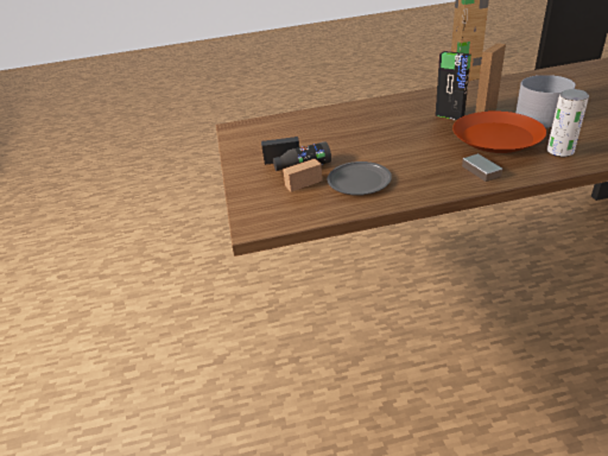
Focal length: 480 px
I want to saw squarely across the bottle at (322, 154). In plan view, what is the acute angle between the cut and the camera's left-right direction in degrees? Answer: 76 deg
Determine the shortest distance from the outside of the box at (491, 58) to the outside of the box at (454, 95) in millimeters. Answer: 26 mm
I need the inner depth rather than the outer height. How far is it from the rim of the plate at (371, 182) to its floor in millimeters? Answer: 8 mm
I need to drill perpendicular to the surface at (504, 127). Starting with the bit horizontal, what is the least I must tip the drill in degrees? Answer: 88 deg
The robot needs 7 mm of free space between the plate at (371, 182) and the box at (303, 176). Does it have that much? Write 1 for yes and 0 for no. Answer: 1
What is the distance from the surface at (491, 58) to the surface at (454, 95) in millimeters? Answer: 119 mm
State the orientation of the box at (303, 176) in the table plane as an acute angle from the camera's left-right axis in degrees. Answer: 27 deg
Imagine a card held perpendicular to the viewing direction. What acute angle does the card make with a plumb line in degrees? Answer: 36 deg
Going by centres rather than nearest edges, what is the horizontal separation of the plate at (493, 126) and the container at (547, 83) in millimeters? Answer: 168 mm
